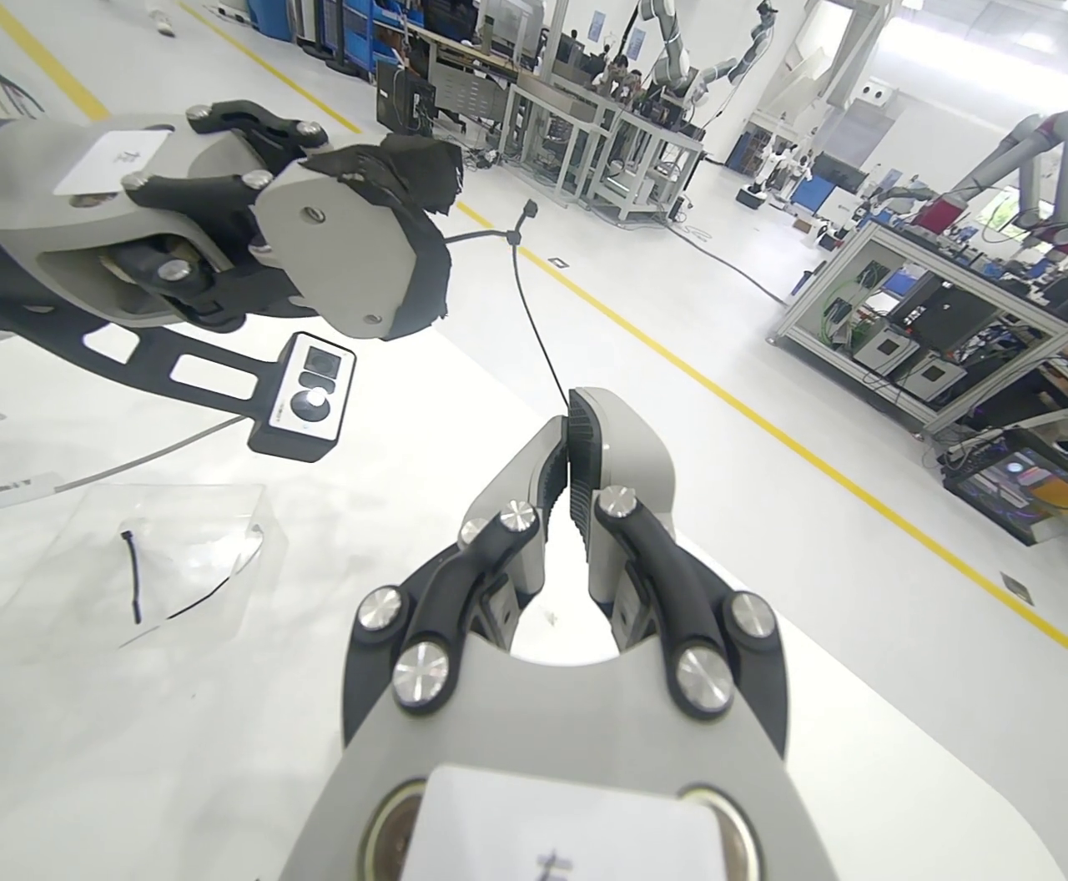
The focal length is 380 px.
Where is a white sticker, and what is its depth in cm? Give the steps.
Position in the image: (484, 824)
Edge pixels: (416, 823), (716, 823)
Apparent size = 716 - 416 = 300 px
Physical size ≈ 3.4 cm
Depth = focal length · physical size / apparent size = 380 · 3.4 / 300 = 4.3 cm
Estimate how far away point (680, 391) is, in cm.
193.9
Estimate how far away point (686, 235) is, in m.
4.077
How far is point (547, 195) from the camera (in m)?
3.408
